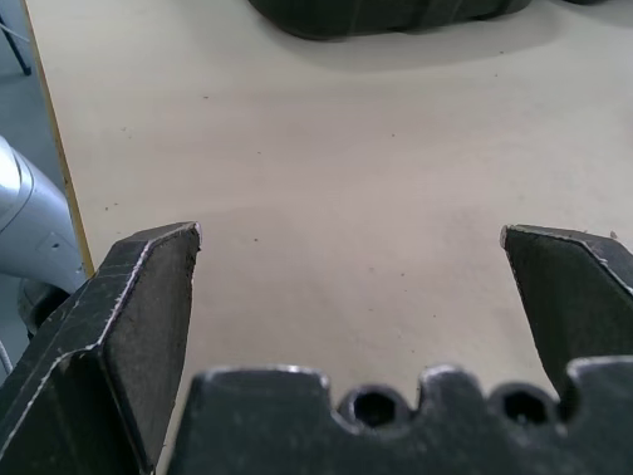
the surface at <432, 48> to the surface at <465, 9> dist	0.019 m
the surface at <452, 207> depth value	0.147 m
Distance (the surface at <587, 352>, the surface at <141, 437>)	0.066 m
camera range to the surface at <432, 48>	0.194 m
the surface at <465, 9> or the surface at <563, 27> farther away	The surface at <563, 27>
nearest to cam (the surface at <587, 352>|the surface at <357, 116>)	The surface at <587, 352>
the surface at <141, 437> range from camera	0.067 m
